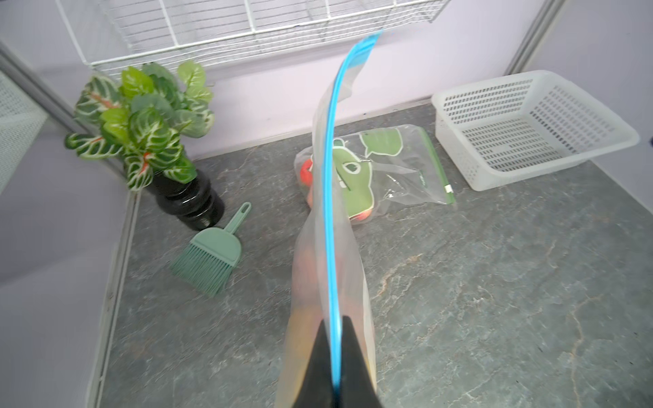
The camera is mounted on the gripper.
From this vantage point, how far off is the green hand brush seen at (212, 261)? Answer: 47.1 centimetres
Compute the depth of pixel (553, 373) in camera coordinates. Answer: 35.8 centimetres
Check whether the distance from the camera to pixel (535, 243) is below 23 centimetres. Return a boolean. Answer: False
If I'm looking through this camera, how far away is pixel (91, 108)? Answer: 27.9 centimetres
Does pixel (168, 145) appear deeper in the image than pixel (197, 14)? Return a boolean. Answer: False
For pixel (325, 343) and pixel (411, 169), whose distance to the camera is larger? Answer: Pixel (411, 169)
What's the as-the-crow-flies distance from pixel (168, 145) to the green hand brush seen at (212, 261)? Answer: 24.1 centimetres
